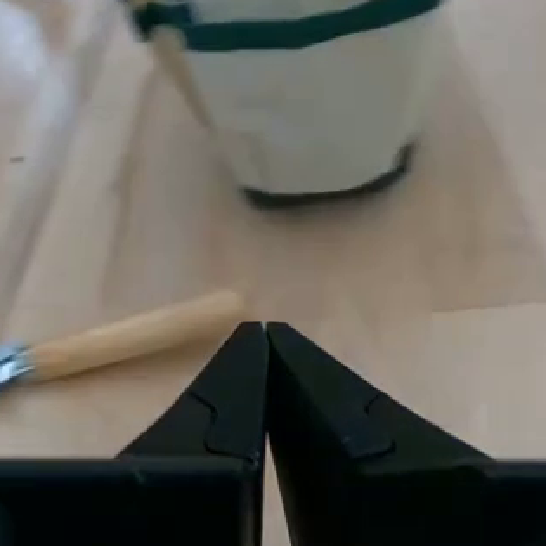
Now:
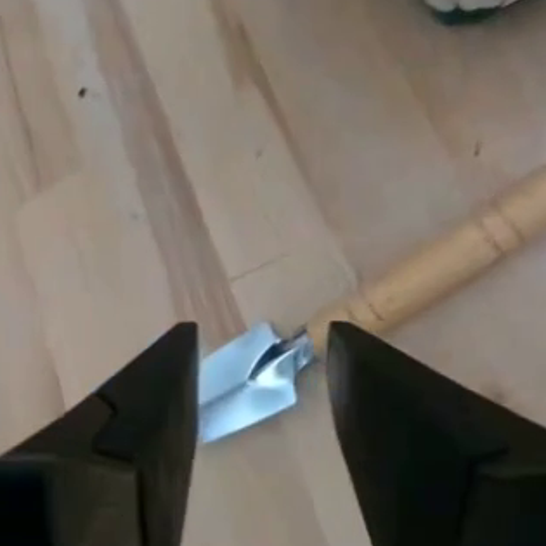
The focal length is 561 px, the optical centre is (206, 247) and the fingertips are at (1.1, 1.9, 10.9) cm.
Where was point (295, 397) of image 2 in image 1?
out of view
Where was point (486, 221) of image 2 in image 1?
[176, 306]
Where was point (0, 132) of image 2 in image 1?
out of view
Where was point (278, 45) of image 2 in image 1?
[150, 180]
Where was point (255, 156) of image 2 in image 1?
[90, 237]
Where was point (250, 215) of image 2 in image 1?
[60, 271]
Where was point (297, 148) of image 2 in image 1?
[118, 242]
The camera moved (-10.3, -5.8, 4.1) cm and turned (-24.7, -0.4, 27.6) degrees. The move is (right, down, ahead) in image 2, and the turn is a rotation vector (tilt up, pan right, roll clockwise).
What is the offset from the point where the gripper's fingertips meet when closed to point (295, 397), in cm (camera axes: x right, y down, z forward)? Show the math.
In image 1: out of view, so can't triangulate
Depth: about 20.1 cm
Right of the camera = (x - centre x) * depth / focal length = (295 - 206) * 20.1 / 561 = 3.2 cm
Down from the camera = (y - centre y) * depth / focal length = (397 - 247) * 20.1 / 561 = 5.4 cm
Offset = (right, down, depth) - fingertips = (3.2, 5.4, 20.1) - (1.1, 1.9, 10.9) = (2.1, 3.5, 9.2) cm
Between the fingers? no
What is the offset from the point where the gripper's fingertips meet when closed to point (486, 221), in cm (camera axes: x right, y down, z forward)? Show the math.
In image 1: (176, 306)
Lens distortion: small
Without the rotation = (176, 306) rotated by (24.7, 0.4, -27.6) degrees = (151, 74)
Disparity in x = 151 - 486 = -335 px
Pixels from centre = 151 - 206 = -55 px
Depth = (focal length * move right - pixels from centre * move ahead) / disparity = (561 * (-10.3) - (-55) * 4.1) / (-335) = (-5778.3 - (-225.5)) / (-335) = -5552.8 / (-335) = 16.6 cm
Right of the camera = (x - centre x) * depth / focal length = (486 - 206) * 16.6 / 561 = 8.3 cm
Down from the camera = (y - centre y) * depth / focal length = (221 - 247) * 16.6 / 561 = -0.8 cm
Offset = (right, down, depth) - fingertips = (8.3, -0.8, 16.6) - (1.1, 1.9, 10.9) = (7.2, -2.7, 5.7) cm
Between the fingers? no
